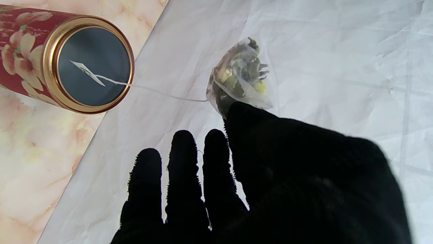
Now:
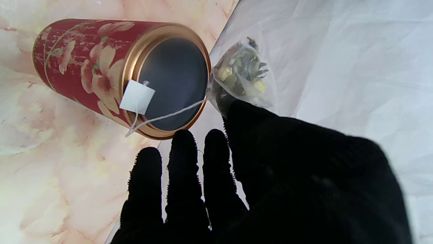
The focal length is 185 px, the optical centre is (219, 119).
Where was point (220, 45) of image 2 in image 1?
[157, 33]
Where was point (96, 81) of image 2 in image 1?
[19, 63]
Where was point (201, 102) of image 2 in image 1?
[125, 84]
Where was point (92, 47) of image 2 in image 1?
[11, 33]
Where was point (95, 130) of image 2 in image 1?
[21, 116]
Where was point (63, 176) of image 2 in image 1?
out of view
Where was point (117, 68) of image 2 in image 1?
[38, 52]
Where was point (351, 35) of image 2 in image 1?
[262, 30]
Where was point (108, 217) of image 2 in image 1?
[46, 203]
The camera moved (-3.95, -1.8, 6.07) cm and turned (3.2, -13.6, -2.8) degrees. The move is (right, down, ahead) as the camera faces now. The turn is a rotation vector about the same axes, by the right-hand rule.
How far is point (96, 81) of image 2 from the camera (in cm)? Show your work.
Same point in image 1: (19, 63)
Lens distortion: too large to triangulate
Estimated depth ≈ 13.7 cm
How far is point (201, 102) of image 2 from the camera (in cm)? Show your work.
Same point in image 1: (125, 84)
Lens distortion: small
With the camera's turn undone = (125, 84) rotated by (-3.2, 13.6, 2.8) degrees = (177, 94)
Disparity in x = 177 - 201 = -24 px
Pixels from centre = 177 - 219 = -42 px
Depth = (focal length × move right - pixels from centre × move ahead) / disparity = (185 × (-3.95) - (-42) × 6.07) / (-24) = (-730.75 - (-254.94)) / (-24) = -475.81 / (-24) = 19.8 cm
